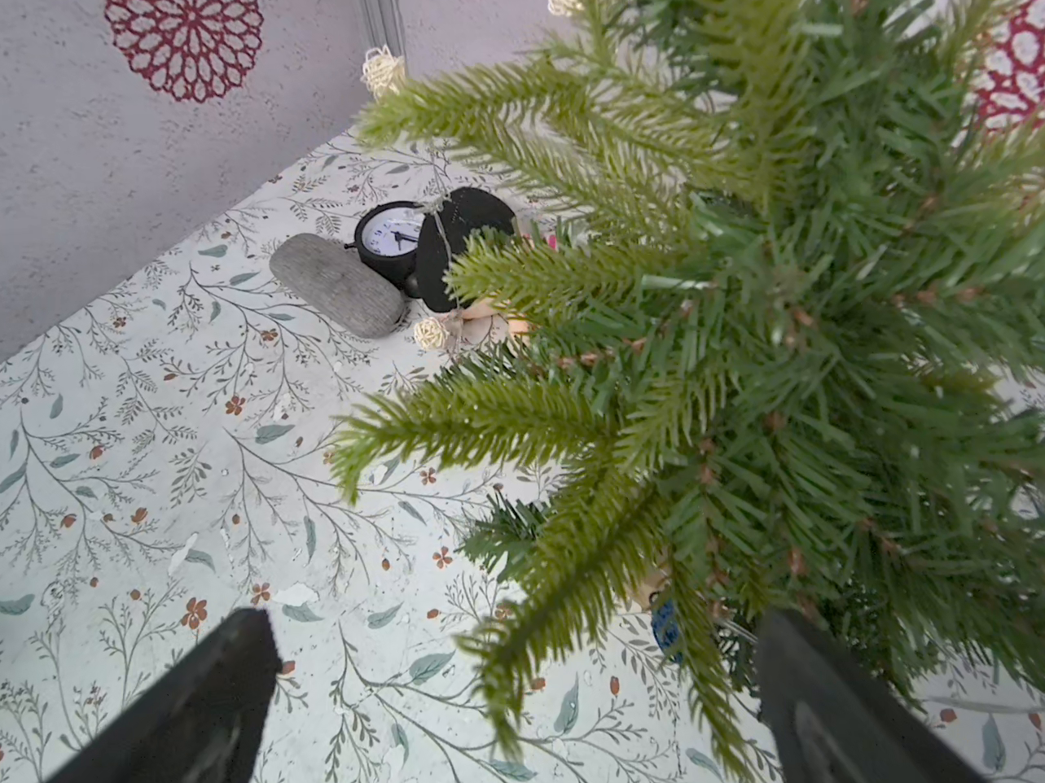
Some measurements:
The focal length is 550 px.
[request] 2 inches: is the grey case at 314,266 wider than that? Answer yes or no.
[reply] Yes.
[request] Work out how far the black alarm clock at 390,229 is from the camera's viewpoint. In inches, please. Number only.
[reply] 22.6
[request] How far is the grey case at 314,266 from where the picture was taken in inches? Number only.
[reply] 21.5
